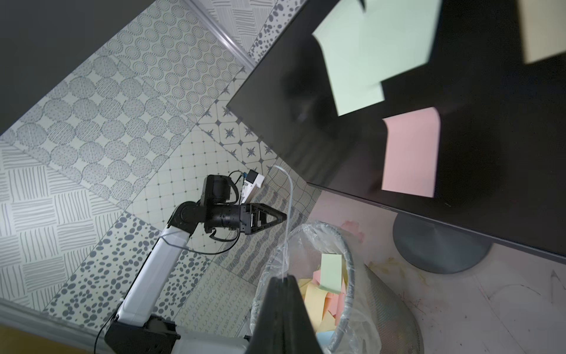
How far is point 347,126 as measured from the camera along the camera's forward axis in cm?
27.2

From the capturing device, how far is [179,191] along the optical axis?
71.1cm

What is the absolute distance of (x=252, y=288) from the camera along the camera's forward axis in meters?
0.837

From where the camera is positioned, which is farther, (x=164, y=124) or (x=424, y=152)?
(x=164, y=124)

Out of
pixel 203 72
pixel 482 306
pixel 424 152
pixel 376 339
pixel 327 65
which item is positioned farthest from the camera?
pixel 203 72

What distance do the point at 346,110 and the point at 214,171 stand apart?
644 millimetres

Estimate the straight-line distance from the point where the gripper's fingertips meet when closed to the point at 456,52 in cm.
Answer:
17.2

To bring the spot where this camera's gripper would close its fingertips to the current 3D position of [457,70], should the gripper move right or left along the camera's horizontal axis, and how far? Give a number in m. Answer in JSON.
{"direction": "right", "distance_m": 0.122}

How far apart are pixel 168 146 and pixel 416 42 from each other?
0.742 m

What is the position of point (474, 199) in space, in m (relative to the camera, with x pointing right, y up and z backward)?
(0.227, -0.029, -0.231)

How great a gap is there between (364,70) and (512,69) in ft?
0.303

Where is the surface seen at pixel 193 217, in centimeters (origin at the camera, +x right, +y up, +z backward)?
(-20.6, -9.7, -46.9)

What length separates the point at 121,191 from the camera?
63.6 centimetres

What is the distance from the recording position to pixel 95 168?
1.986 feet

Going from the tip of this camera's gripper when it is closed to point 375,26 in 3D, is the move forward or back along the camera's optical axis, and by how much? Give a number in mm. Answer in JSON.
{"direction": "forward", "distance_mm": 49}

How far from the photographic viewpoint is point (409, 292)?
451 mm

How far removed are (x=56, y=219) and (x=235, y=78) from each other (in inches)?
27.91

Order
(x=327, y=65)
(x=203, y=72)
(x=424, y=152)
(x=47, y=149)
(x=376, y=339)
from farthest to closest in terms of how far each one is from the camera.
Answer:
1. (x=203, y=72)
2. (x=47, y=149)
3. (x=376, y=339)
4. (x=327, y=65)
5. (x=424, y=152)

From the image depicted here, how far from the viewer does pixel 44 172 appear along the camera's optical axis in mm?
555

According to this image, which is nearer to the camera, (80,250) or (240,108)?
(240,108)

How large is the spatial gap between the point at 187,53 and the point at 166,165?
0.390 m

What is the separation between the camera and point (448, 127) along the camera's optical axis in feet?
0.578

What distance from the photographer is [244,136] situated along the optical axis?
82.4cm

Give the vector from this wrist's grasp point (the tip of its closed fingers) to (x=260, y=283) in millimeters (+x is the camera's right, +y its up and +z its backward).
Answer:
(-42, -171, -332)

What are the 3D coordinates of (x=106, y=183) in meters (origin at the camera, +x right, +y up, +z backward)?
(-0.541, -0.028, -0.617)

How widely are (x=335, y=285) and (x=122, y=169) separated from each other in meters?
0.699

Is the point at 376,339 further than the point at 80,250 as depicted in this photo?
No
